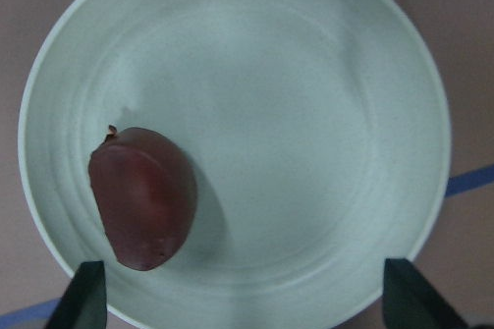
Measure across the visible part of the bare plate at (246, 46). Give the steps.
Real size ≈ 19.6 cm
Edges: (19, 137), (449, 137)
Apparent size = 449 - 19 = 430 px
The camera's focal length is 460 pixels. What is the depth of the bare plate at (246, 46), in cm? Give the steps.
Depth = focal length × real size / apparent size = 460 × 19.6 / 430 = 21.0 cm
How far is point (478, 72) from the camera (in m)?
0.23
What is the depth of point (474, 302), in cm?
25.2
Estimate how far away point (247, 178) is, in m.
0.23
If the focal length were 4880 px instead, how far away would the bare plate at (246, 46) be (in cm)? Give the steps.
Depth = focal length × real size / apparent size = 4880 × 19.6 / 430 = 222.4 cm
